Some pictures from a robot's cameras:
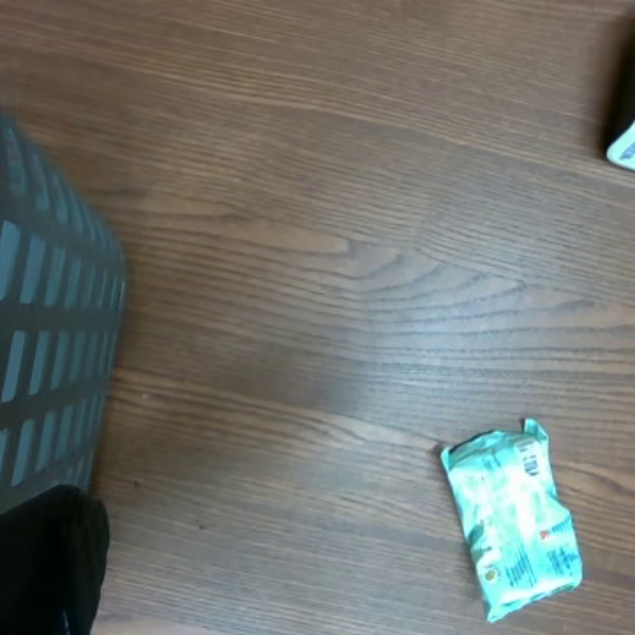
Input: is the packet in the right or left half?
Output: right
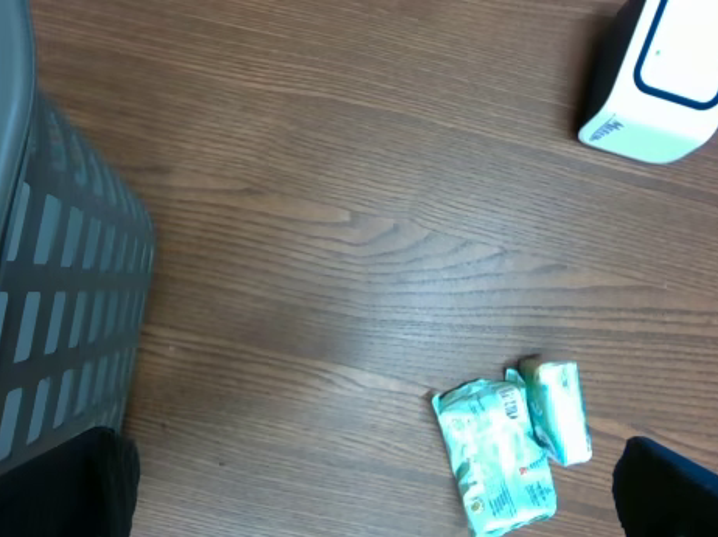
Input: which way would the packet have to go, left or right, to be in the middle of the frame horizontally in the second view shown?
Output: left
